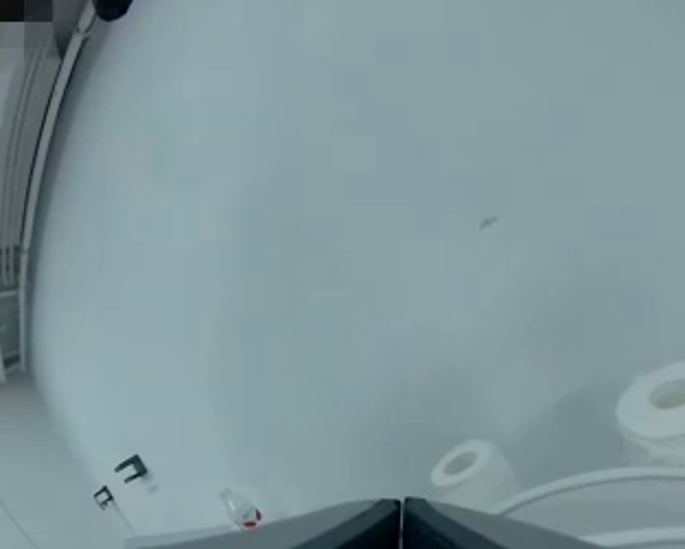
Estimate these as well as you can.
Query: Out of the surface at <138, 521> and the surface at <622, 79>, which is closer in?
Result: surface at <622, 79>
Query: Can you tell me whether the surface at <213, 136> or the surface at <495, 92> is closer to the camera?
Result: surface at <495, 92>
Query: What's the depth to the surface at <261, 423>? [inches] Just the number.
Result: 30
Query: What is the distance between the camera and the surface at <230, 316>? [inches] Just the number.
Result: 30
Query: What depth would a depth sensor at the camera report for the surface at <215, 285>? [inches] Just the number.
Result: 31
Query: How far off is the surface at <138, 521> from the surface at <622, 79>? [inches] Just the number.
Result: 108
